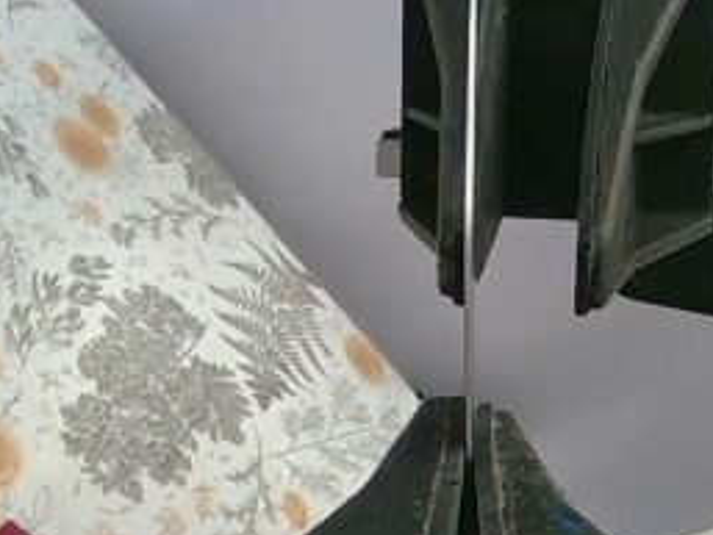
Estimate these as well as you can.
- Could you tell me how far apart pixel (478,214) and pixel (387,519) really are? Give it in inches. Round it.
- 4 inches
- Pixel (417,261) and pixel (492,444): which of them is farther from the lens?
- pixel (417,261)
- How far apart are pixel (417,261) and pixel (323,511) in real space, point to point? Give it in inches. Round it.
- 10 inches
- Check which of pixel (478,214) and pixel (387,519) is farther from the camera.
- pixel (478,214)
